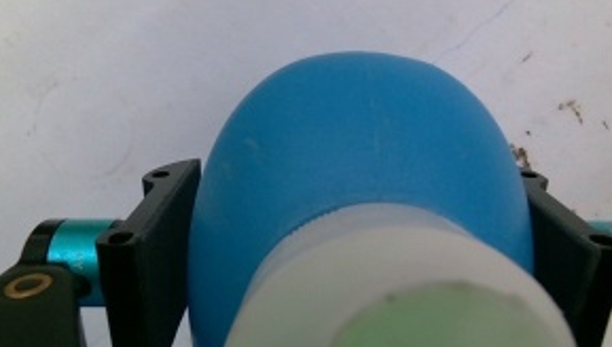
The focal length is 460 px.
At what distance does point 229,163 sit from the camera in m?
0.083

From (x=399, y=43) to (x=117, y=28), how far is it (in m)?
0.134

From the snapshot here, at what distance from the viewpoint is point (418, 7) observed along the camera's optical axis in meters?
0.218

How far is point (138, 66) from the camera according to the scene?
22.1cm

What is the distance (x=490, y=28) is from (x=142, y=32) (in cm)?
16.5

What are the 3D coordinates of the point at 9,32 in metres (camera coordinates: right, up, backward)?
(-0.142, 0.068, -0.218)

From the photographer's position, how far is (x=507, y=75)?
0.222 metres

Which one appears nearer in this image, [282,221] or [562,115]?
[282,221]

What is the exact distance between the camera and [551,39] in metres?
0.221

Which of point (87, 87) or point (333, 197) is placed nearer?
point (333, 197)

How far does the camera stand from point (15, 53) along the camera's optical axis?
8.63 inches

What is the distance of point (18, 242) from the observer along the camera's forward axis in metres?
0.230

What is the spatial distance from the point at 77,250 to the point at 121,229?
0.033ft

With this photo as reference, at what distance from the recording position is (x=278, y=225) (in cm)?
7.5

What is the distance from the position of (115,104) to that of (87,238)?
0.155 meters

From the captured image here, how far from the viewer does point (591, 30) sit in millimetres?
220

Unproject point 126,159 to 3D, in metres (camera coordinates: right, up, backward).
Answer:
(-0.089, 0.007, -0.226)

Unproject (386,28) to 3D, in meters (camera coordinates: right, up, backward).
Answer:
(0.038, 0.069, -0.219)

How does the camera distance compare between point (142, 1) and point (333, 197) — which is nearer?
point (333, 197)

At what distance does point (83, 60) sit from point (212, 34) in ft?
0.209

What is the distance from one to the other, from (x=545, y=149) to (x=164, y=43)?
0.192 m
